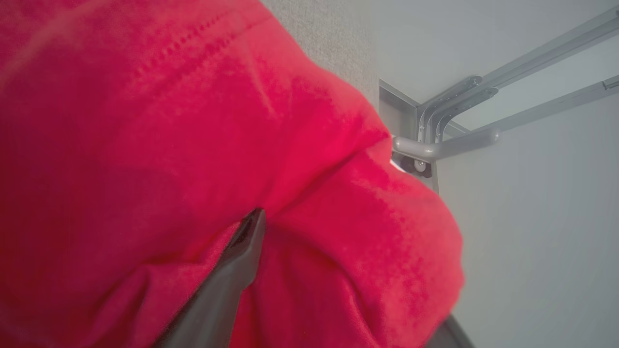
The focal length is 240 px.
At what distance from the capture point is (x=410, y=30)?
19.96 inches

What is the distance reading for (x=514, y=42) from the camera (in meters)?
0.457

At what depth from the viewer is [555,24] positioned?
40.2 centimetres

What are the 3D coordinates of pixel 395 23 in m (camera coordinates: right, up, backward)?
(0.186, 0.317, -0.500)

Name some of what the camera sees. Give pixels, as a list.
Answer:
- red garment [193, 144]

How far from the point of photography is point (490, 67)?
1.684ft

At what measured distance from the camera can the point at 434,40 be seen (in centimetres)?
50.8

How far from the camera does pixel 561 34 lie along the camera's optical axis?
0.407 meters

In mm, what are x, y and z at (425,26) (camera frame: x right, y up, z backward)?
(245, 307, -492)

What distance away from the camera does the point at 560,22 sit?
0.397 m

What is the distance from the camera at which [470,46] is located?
0.494 metres
